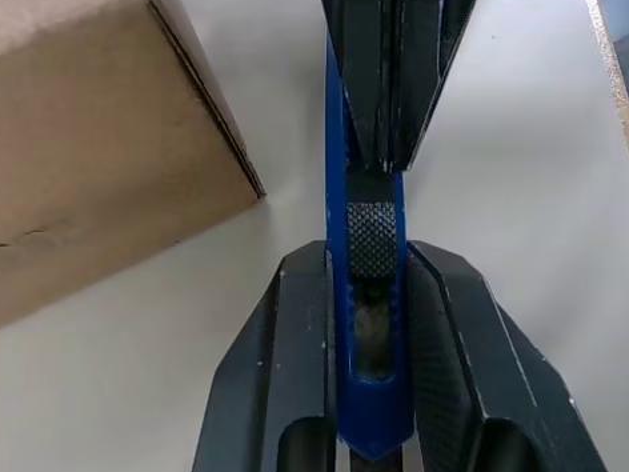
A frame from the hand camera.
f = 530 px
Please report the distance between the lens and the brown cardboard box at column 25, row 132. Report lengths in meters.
0.061m
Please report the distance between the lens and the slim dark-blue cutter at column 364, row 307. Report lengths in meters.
0.089m
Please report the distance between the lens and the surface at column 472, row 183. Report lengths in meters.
0.114m
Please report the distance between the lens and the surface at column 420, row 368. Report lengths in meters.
0.078m
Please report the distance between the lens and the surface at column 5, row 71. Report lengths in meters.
0.054m
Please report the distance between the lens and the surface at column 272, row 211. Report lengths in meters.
0.116m
